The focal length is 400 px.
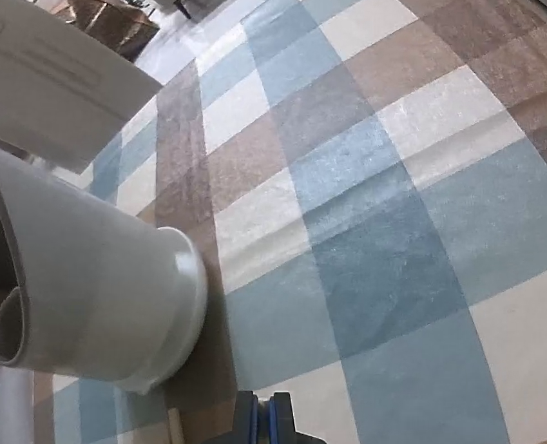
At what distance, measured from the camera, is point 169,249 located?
9.25 inches

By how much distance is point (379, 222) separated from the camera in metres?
0.193

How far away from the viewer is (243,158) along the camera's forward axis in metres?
0.282

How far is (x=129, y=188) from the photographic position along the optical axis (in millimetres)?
381

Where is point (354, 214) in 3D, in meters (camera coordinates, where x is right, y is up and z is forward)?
(0.042, 0.005, 0.204)

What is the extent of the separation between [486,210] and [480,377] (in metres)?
0.074

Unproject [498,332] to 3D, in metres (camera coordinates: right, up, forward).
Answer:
(0.091, -0.040, 0.137)

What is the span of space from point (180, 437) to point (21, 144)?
120.9 centimetres

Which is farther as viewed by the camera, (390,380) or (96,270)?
(96,270)

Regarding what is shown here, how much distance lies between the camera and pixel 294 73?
29.0 cm

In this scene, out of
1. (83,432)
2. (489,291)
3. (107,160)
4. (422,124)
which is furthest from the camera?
(107,160)

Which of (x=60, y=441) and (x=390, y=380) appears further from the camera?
(x=60, y=441)

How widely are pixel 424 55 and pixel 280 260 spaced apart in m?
0.156

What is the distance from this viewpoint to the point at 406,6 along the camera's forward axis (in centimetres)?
24.9

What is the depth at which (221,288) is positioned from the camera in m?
0.242

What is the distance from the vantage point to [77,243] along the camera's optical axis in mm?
179

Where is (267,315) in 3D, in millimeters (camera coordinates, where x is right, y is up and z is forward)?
(-3, -51, 212)

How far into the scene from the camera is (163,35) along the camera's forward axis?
1.660 metres

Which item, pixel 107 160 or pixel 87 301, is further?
pixel 107 160

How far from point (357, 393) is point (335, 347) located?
0.083ft

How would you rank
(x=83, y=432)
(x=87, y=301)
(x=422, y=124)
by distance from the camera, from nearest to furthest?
(x=87, y=301) < (x=422, y=124) < (x=83, y=432)

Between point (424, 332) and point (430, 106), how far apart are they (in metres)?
0.123

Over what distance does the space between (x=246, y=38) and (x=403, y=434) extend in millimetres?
358
